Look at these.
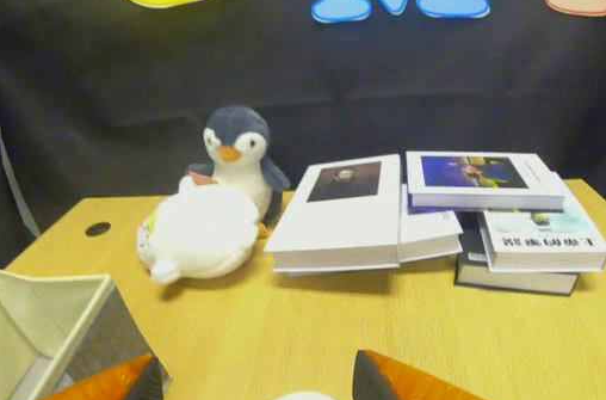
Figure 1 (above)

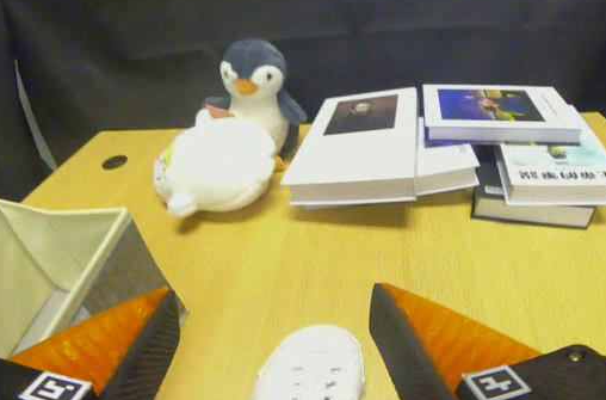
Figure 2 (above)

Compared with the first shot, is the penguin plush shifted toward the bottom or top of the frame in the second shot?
Top
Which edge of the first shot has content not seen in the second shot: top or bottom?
Top
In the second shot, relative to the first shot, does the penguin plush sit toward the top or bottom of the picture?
Top
